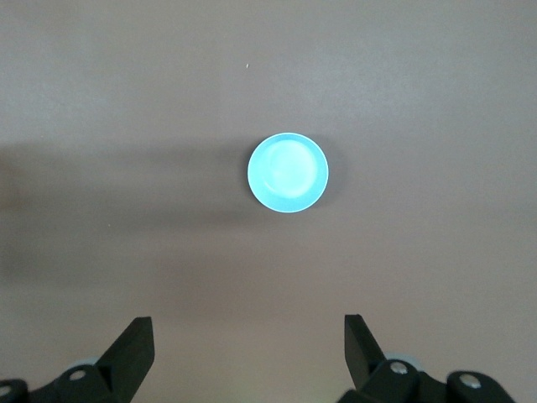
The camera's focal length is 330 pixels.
Which way is the light blue plastic bowl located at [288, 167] from the gripper, left or right?
right
The light blue plastic bowl: how far in front of the fingers, along the direction the hand points, in centimetres? No need to be exact.
approx. 36 centimeters
What's the image-vertical offset of the light blue plastic bowl from the gripper's line in the wrist camera, in centimetres? No need to be exact.
up by 7 centimeters
